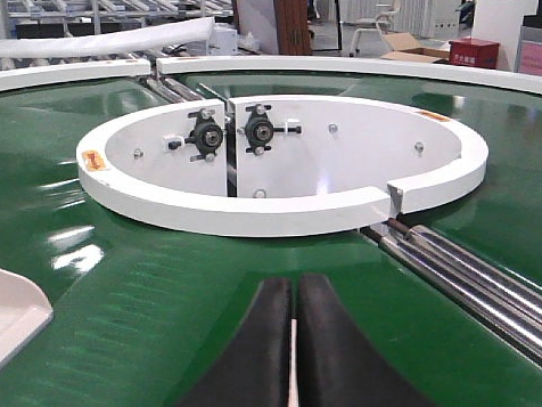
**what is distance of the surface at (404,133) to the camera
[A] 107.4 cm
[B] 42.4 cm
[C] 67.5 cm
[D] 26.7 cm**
A

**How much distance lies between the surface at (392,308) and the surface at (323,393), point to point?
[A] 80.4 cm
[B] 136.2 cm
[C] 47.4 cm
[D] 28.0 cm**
C

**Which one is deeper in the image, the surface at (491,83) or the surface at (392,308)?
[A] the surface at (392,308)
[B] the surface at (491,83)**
B

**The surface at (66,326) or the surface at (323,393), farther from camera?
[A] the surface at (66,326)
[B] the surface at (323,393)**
A

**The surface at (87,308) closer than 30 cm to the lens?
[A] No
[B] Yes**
A

